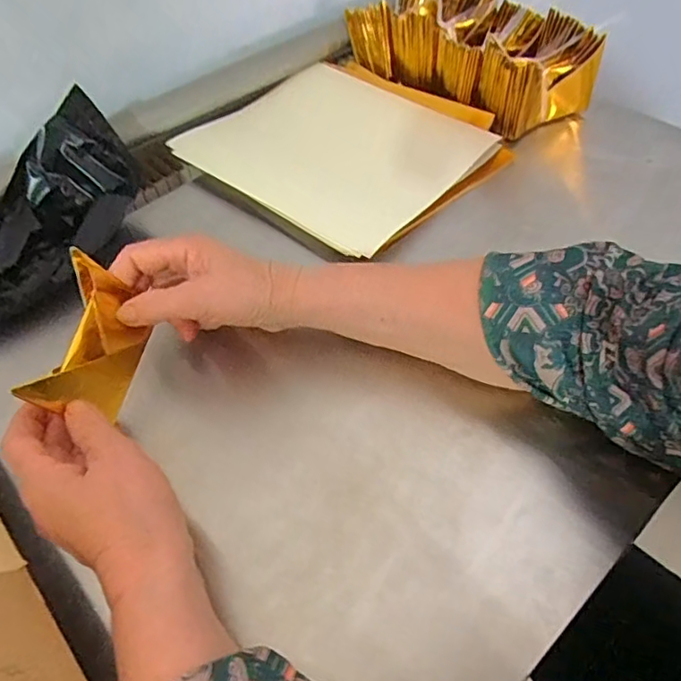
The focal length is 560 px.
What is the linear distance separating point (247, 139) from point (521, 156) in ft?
0.866

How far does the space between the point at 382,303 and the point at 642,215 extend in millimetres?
280

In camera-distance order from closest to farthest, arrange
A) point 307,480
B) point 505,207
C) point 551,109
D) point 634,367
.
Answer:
point 634,367 < point 307,480 < point 505,207 < point 551,109

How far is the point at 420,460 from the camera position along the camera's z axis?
1.197ft

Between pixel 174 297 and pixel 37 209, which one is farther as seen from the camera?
pixel 37 209

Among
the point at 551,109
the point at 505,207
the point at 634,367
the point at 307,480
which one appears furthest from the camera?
the point at 551,109

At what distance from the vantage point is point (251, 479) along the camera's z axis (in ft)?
1.215

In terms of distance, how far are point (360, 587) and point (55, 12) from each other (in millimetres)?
547

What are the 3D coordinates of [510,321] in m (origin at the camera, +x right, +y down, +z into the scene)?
(0.108, -0.012, 0.353)

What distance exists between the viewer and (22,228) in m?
0.502

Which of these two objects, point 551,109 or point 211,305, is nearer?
point 211,305

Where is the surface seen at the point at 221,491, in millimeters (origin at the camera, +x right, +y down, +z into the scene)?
(-77, 99, 365)

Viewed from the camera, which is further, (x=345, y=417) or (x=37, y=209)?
(x=37, y=209)

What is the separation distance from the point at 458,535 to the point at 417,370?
0.123m

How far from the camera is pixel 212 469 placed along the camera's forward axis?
37.6cm

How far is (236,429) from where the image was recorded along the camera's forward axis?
1.318 feet

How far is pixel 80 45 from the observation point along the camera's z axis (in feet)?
1.813

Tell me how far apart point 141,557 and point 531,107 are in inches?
20.62

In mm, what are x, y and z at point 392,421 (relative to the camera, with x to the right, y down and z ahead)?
(36, 56, 384)

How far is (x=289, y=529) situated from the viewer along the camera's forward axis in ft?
1.137

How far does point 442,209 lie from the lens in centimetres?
50.6

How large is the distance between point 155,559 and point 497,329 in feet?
0.784

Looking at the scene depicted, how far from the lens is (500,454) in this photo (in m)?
0.367
